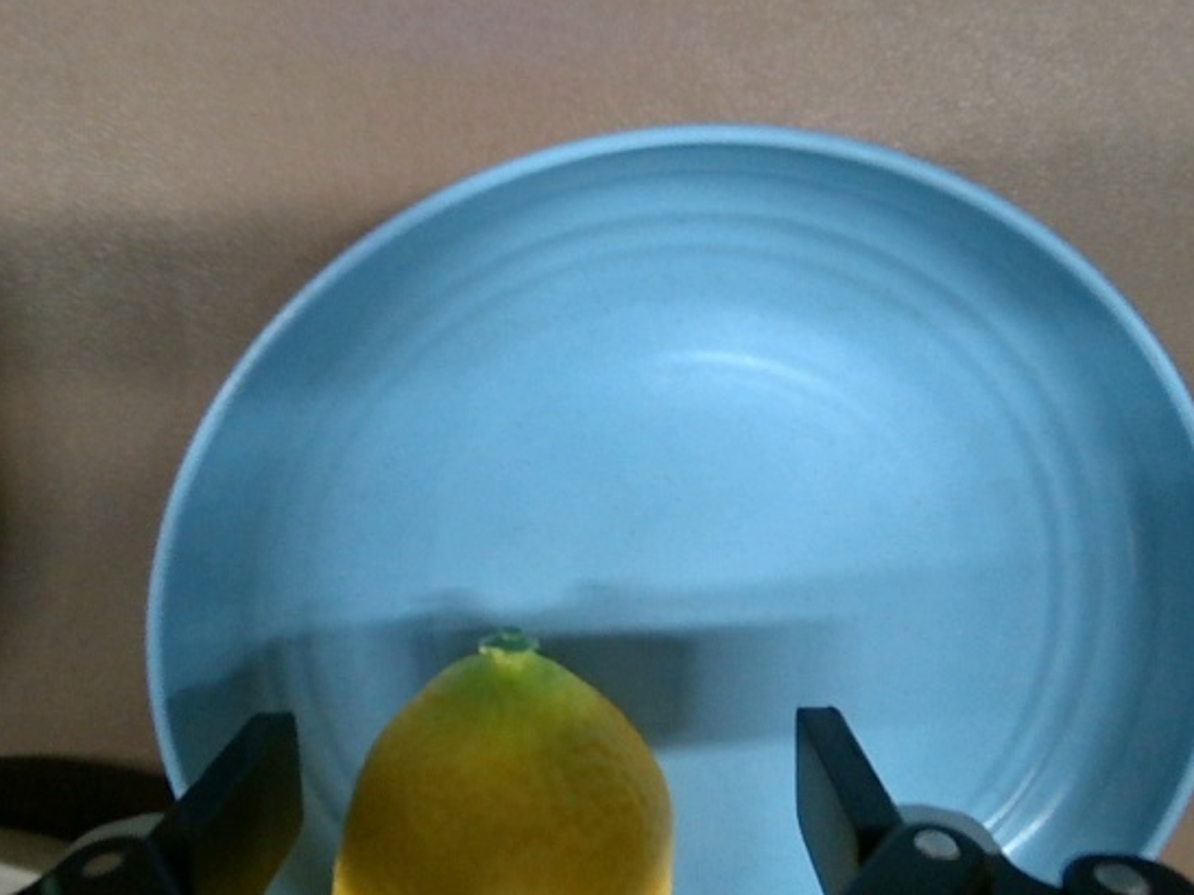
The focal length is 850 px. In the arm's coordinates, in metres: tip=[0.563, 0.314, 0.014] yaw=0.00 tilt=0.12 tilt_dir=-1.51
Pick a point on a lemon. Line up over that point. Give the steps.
Lemon: at (507, 804)
Going straight down, the gripper lands at: (550, 721)
Offset right in the image: about -0.005 m
Offset up in the image: about 0.009 m (measured parallel to the ground, though from here the point appears below the landing spot)
Image right, in the arm's axes = (cos(yaw), sin(yaw)) = (cos(0.00), sin(0.00)) = (1.000, 0.000)
Image up, in the arm's axes = (-sin(yaw), cos(yaw)) = (0.000, 1.000)
Move = offset right * image right + offset up * image up = -0.005 * (1.000, 0.000) + 0.009 * (0.000, 1.000) = (-0.005, 0.009) m
Goal = tip + move = (0.563, 0.314) + (-0.005, 0.009) = (0.558, 0.323) m
Distance to move = sqrt((-0.005)^2 + 0.009^2) = 0.010 m
Lined up before the move (within 0.02 m)? 0.010 < 0.02, so yes
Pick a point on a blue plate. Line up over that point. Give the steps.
Blue plate: at (775, 367)
Going straight down, the gripper lands at: (550, 721)
Offset right in the image: about 0.044 m
Offset up in the image: about 0.067 m
Image right, in the arm's axes = (cos(yaw), sin(yaw)) = (cos(0.00), sin(0.00)) = (1.000, 0.000)
Image up, in the arm's axes = (-sin(yaw), cos(yaw)) = (0.000, 1.000)
Move = offset right * image right + offset up * image up = 0.044 * (1.000, 0.000) + 0.067 * (0.000, 1.000) = (0.044, 0.067) m
Goal = tip + move = (0.563, 0.314) + (0.044, 0.067) = (0.607, 0.381) m
Distance to move = sqrt(0.044^2 + 0.067^2) = 0.080 m
Lined up before the move (within 0.02 m)? 0.080 >= 0.02, so no
